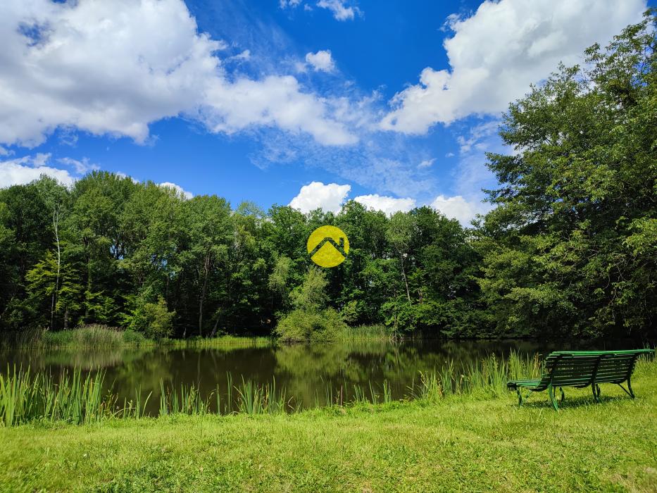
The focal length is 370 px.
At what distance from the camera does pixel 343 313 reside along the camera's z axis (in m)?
34.0

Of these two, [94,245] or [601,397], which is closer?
[601,397]

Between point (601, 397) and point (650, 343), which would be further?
point (650, 343)

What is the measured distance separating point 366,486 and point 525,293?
13665 mm

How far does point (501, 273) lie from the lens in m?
17.1

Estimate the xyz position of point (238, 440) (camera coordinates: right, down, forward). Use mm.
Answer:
(-980, 2110, 4074)

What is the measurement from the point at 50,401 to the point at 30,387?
188cm

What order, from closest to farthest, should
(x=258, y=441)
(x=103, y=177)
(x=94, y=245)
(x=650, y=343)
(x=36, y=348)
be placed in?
1. (x=258, y=441)
2. (x=650, y=343)
3. (x=36, y=348)
4. (x=94, y=245)
5. (x=103, y=177)

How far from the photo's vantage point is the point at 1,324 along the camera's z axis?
25922 mm

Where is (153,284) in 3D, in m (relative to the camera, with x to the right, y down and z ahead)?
(-14.48, 3.12, 31.06)

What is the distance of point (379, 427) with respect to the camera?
15.3 ft

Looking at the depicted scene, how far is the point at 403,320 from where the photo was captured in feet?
107

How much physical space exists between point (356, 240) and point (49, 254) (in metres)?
26.9

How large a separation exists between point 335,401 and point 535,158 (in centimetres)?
1354

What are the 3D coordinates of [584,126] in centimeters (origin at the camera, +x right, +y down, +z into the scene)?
(1054, -495, 1545)

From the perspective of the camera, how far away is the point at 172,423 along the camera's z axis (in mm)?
6070

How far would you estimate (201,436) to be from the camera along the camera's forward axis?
430cm

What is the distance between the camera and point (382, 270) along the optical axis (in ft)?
122

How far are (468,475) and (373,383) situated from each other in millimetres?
8095

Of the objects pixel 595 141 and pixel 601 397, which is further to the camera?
pixel 595 141

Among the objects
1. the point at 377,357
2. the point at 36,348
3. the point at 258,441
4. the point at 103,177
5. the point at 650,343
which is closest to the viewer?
the point at 258,441

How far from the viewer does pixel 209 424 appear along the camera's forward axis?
5.75 metres

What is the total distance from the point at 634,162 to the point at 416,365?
999cm
